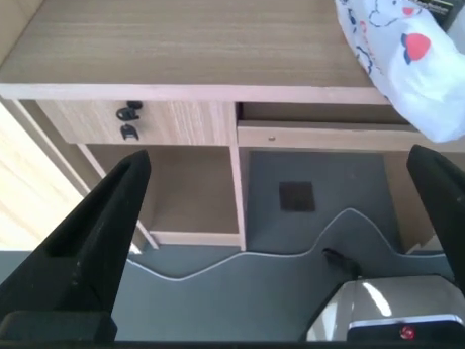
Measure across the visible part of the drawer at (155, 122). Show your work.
True span ~ 29.8 cm
Edges: (51, 121), (234, 124)
Span in pixels = sqrt((234 - 51)**2 + (124 - 121)**2) = 183 px
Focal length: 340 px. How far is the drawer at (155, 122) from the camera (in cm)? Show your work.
Distance from the camera = focal length * true span / span in pixels = 340 * 29.8 / 183 = 55.4 cm
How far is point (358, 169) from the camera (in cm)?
126.5
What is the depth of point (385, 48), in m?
0.381
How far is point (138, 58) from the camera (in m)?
0.493
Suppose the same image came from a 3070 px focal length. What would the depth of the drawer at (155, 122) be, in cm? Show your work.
Distance from the camera = focal length * true span / span in pixels = 3070 * 29.8 / 183 = 499.9 cm
